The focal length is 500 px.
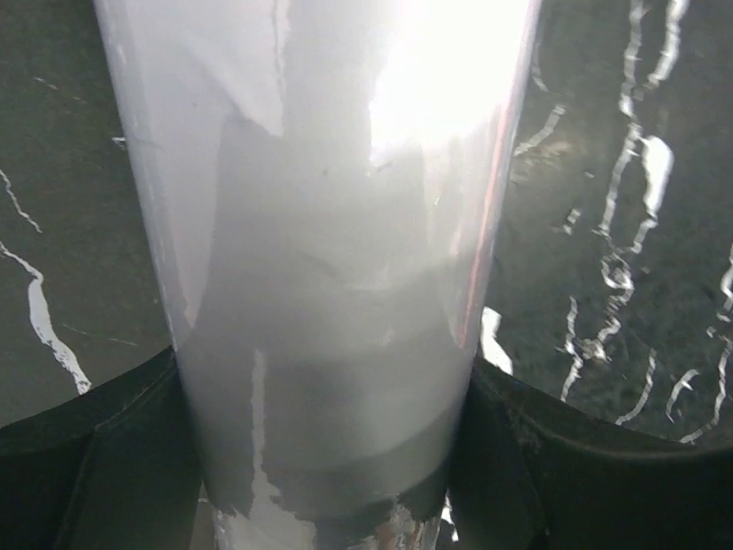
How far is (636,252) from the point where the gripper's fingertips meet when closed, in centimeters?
11.3

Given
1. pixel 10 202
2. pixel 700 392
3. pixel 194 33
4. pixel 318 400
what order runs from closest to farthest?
1. pixel 194 33
2. pixel 318 400
3. pixel 10 202
4. pixel 700 392

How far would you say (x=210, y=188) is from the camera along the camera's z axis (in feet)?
0.20

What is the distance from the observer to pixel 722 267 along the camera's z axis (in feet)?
0.61

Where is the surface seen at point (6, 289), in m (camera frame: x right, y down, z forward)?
(-0.109, 0.004, 0.141)

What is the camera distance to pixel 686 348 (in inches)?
8.05

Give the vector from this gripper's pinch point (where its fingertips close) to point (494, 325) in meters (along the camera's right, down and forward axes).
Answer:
(0.058, -0.001, 0.033)

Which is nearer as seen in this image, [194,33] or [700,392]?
[194,33]

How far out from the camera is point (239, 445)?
0.09 m

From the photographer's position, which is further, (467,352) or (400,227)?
(467,352)

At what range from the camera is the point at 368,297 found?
0.223 feet

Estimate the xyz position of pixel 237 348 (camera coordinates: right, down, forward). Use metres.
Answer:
(-0.019, 0.011, 0.073)

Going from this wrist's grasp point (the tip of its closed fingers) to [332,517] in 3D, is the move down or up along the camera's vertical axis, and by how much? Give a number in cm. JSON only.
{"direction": "down", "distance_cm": 2.8}

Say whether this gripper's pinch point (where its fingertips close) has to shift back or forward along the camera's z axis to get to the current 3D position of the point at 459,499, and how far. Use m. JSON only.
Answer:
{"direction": "back", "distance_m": 0.034}

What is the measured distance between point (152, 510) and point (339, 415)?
0.04 metres

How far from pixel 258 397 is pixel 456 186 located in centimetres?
4.4

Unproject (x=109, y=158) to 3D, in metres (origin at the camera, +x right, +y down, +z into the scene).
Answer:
(-0.070, -0.032, 0.130)

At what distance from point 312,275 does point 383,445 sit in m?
0.04

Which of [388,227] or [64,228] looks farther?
[64,228]

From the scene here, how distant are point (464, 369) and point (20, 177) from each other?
0.12m

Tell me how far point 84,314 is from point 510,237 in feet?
0.45

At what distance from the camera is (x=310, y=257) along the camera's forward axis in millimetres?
63

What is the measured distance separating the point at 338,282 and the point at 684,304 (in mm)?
177

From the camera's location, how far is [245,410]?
8.0 cm

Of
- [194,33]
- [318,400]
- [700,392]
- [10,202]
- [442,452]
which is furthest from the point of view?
[700,392]

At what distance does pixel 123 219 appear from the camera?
0.14m

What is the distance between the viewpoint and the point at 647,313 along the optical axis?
19.2 centimetres
